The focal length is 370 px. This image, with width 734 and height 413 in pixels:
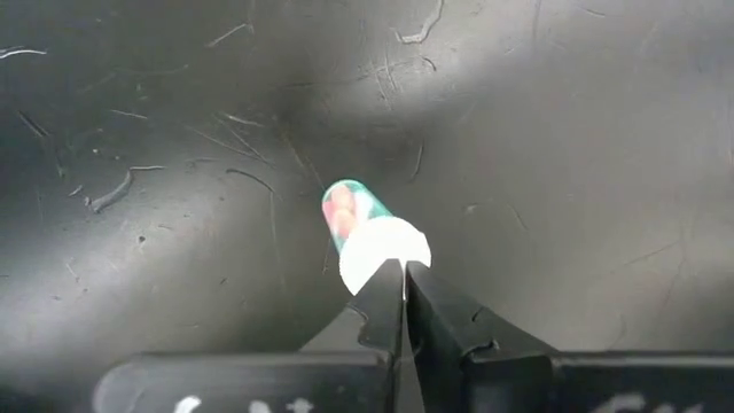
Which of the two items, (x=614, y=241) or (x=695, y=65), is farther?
(x=614, y=241)

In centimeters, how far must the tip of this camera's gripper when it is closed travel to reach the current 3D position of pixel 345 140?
7.3

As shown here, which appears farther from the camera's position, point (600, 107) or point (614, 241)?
point (614, 241)

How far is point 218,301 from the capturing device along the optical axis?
18.0 cm

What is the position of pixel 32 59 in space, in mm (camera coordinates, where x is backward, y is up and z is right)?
(-137, 56, -125)

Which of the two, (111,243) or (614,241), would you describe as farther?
(614,241)

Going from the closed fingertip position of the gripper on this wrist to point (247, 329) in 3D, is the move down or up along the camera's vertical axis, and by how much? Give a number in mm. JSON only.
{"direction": "down", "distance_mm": 42}

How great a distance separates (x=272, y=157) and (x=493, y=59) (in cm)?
10.2

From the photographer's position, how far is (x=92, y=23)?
5.30 inches

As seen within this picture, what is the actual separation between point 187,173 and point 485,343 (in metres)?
0.142

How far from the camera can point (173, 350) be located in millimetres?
187

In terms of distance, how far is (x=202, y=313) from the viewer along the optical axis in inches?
7.15

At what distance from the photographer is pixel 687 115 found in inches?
6.75

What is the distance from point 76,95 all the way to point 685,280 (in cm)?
30.9

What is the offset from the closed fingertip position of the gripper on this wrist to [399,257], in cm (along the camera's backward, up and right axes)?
(0.1, 0.5, -0.1)

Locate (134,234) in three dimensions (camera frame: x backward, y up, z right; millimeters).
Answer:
(-164, -11, -105)

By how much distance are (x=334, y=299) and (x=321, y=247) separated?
0.030 meters

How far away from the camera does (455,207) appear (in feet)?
0.576

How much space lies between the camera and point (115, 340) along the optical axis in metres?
0.182

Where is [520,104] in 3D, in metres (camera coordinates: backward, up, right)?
(-0.162, 0.046, 0.065)

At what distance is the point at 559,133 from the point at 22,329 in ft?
0.876

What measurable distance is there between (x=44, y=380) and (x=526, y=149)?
262 millimetres

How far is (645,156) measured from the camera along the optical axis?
17.6 cm

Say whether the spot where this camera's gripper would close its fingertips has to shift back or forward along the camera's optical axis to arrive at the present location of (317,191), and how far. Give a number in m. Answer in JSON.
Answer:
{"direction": "forward", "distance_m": 0.056}

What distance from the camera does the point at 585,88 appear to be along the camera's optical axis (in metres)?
0.162
